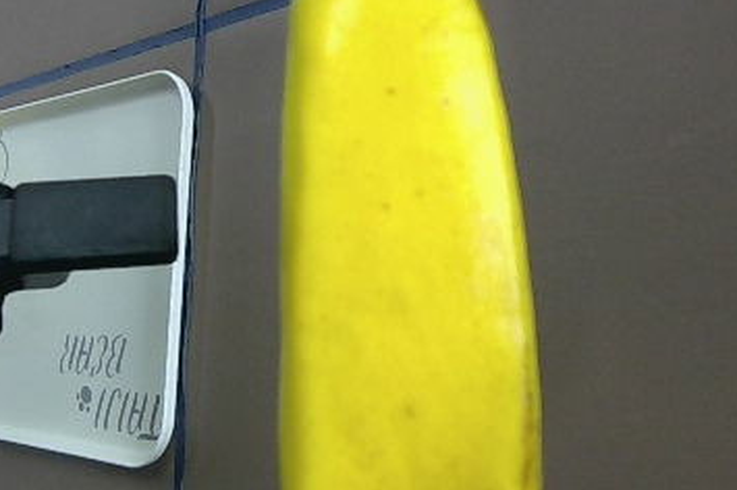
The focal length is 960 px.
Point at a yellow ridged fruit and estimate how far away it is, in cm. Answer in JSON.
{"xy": [410, 424], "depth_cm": 12.1}
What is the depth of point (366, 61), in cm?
13.1
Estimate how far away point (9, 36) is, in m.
0.83
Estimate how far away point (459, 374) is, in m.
0.12
